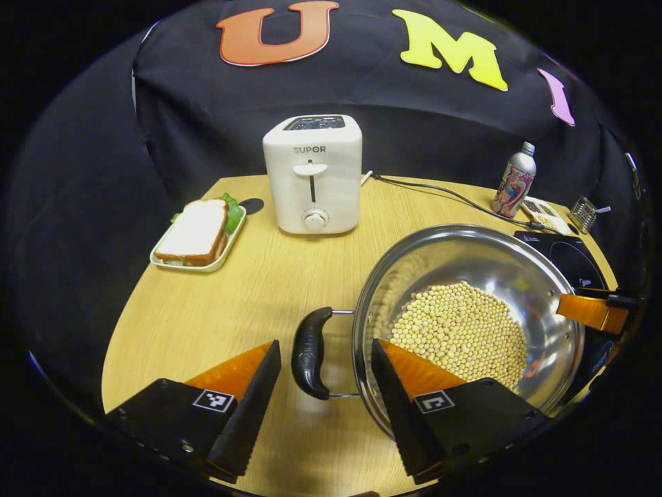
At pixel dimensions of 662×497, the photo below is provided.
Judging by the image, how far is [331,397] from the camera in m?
0.154

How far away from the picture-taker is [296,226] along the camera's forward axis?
29.0cm

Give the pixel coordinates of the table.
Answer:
(279, 277)

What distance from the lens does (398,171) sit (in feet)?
1.895

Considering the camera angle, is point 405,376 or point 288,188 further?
point 288,188

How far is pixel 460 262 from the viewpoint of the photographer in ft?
0.726

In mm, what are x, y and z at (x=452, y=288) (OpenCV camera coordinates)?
(143, 53, 227)

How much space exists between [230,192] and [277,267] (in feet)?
0.845

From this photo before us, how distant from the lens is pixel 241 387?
81mm

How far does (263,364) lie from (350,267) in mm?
180

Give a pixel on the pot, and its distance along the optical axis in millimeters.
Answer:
(468, 234), 203 millimeters

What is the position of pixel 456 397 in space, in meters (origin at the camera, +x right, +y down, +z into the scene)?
(0.052, 0.069, 0.059)

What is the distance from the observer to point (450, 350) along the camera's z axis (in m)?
0.175

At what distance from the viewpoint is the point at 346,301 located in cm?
23.3

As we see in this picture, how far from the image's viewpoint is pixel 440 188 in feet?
1.309

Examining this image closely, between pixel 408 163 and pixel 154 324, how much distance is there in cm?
68.7

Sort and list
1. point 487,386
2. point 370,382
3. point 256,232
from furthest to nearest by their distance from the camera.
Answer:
point 256,232
point 370,382
point 487,386

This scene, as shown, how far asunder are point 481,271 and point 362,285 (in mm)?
149

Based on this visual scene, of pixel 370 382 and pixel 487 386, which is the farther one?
pixel 370 382
